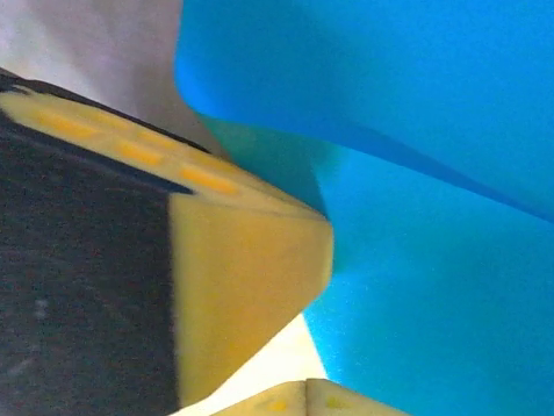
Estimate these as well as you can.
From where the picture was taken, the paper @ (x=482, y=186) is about 2.9 inches away.
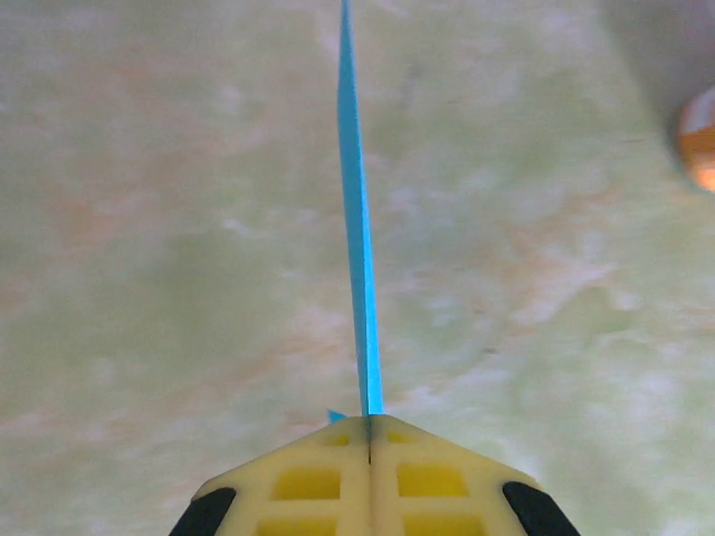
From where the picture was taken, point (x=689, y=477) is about 8.1 inches away.
